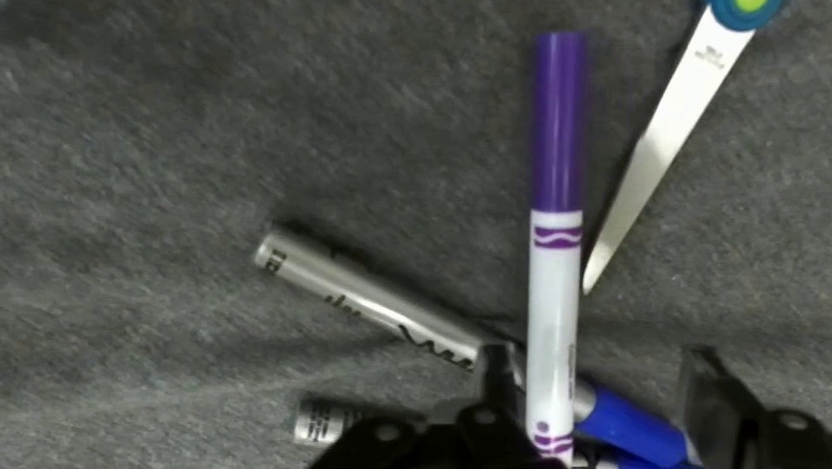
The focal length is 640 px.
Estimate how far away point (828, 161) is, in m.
0.200
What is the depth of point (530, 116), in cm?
17.8
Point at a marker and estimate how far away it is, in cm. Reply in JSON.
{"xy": [561, 46], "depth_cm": 16.0}
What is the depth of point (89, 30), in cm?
15.1
